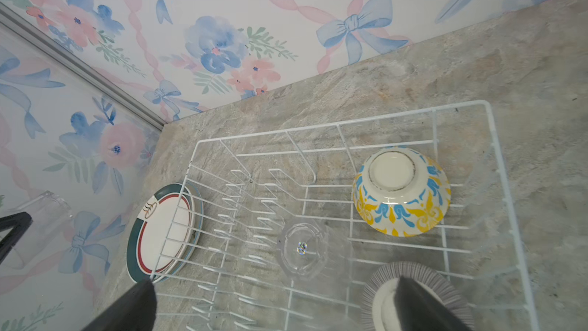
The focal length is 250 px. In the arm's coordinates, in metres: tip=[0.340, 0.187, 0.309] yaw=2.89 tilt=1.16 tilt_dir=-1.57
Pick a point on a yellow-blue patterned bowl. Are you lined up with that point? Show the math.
Yellow-blue patterned bowl: pixel (401, 183)
Going straight down, the gripper lands at: (380, 322)
Error right in the picture ≈ 0.056 m
Error up in the picture ≈ 0.127 m
Picture right, in the arm's axes = (cos(yaw), sin(yaw)) = (cos(2.89), sin(2.89)) = (-0.969, 0.249)
Picture up, in the arm's axes = (-sin(yaw), cos(yaw)) = (-0.249, -0.969)
Move = error right * picture right + error up * picture up = 0.056 * (-0.969, 0.249) + 0.127 * (-0.249, -0.969) = (-0.086, -0.109) m
Goal = tip + move = (0.340, 0.187) + (-0.086, -0.109) = (0.254, 0.078) m
Length of the move = sqrt((-0.086)^2 + (-0.109)^2) = 0.139 m
Lined up (within 0.02 m)? 0.139 >= 0.02, so no
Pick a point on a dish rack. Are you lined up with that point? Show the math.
Dish rack: pixel (269, 179)
Going straight down, the gripper lands at: (380, 322)
Error right in the picture ≈ -0.175 m
Error up in the picture ≈ 0.239 m
Picture right, in the arm's axes = (cos(yaw), sin(yaw)) = (cos(2.89), sin(2.89)) = (-0.969, 0.249)
Picture up, in the arm's axes = (-sin(yaw), cos(yaw)) = (-0.249, -0.969)
Move = error right * picture right + error up * picture up = -0.175 * (-0.969, 0.249) + 0.239 * (-0.249, -0.969) = (0.110, -0.275) m
Goal = tip + move = (0.340, 0.187) + (0.110, -0.275) = (0.450, -0.088) m
Length of the move = sqrt(0.110^2 + (-0.275)^2) = 0.296 m
Lined up (within 0.02 m)? 0.296 >= 0.02, so no
